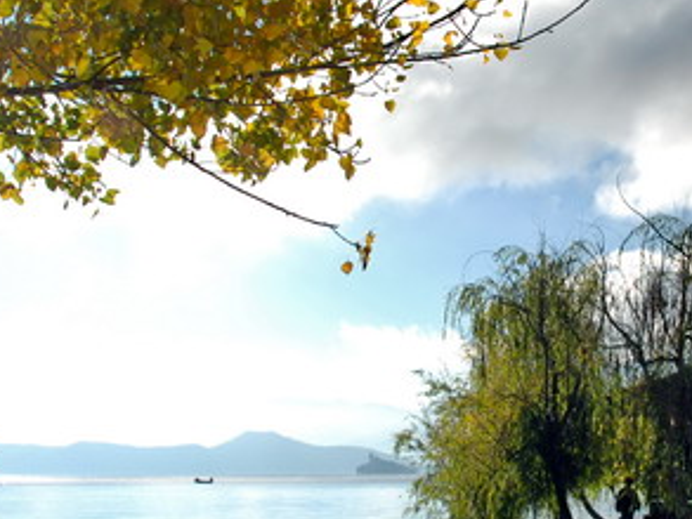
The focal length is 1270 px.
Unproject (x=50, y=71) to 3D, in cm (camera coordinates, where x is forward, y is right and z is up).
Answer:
(751, -165, 107)

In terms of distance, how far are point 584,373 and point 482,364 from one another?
2260mm

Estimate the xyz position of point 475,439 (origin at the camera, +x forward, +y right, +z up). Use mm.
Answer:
(24993, 2597, -3580)

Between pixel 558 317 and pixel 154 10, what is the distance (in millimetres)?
18420

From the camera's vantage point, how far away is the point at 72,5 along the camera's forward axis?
7.90 m

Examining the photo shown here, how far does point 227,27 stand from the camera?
7.21 metres

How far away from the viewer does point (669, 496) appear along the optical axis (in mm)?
22340

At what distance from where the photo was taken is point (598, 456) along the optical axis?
24.7 m

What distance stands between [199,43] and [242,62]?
0.86 ft

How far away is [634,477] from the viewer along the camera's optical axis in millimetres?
24174

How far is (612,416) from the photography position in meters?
24.3

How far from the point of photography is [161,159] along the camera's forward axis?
8.49m

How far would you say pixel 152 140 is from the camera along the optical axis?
8.31 meters

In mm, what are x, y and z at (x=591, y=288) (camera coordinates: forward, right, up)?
(24439, 4825, -585)

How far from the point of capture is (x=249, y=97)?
7857 millimetres
